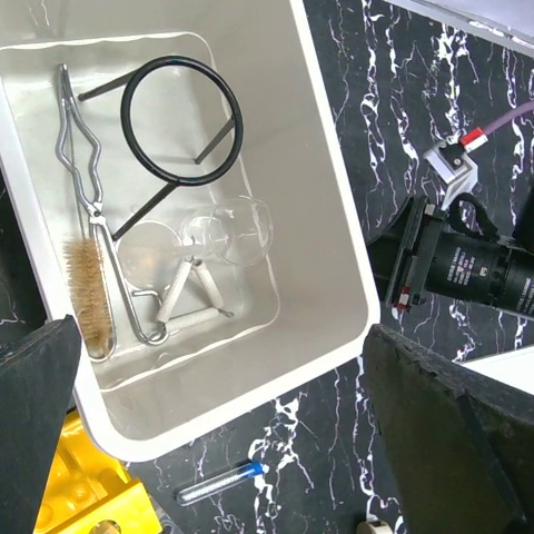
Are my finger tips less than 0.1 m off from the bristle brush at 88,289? no
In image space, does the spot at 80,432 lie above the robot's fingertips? no
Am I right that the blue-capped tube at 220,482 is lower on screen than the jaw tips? yes
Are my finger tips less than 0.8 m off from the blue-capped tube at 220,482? yes
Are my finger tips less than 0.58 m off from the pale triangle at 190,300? yes
